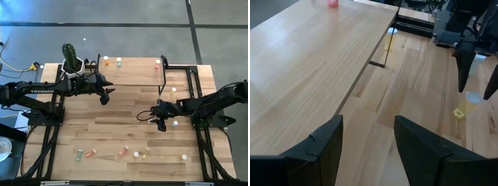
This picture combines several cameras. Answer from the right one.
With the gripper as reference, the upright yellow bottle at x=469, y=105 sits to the right.
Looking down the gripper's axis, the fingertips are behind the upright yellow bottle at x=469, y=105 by 193 millimeters.
